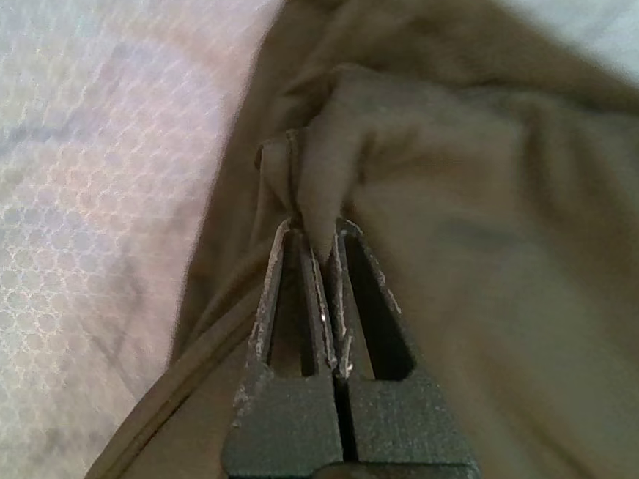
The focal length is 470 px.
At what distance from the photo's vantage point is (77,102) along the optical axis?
0.162 meters

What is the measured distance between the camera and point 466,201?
6.05 inches

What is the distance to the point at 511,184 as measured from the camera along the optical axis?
15.5 cm

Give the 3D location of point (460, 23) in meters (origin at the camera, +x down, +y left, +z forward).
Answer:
(-0.068, -0.044, 0.151)

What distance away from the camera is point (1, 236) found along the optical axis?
155mm

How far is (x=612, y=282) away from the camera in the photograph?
16.4cm

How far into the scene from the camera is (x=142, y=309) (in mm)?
166

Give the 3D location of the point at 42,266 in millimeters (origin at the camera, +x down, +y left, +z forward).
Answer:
(10, 98, 157)

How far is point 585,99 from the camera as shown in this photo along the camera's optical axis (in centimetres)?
16.1

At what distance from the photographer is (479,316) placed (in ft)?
0.514

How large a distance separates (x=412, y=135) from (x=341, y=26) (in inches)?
1.61

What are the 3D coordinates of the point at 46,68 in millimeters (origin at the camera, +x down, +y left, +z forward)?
(-62, 98, 159)

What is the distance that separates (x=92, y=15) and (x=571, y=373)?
0.676ft

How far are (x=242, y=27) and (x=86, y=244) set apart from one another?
95mm

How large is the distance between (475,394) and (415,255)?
0.052m

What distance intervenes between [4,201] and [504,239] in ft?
0.566

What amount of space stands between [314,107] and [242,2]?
5.1 cm

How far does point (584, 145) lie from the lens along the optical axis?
0.512 feet
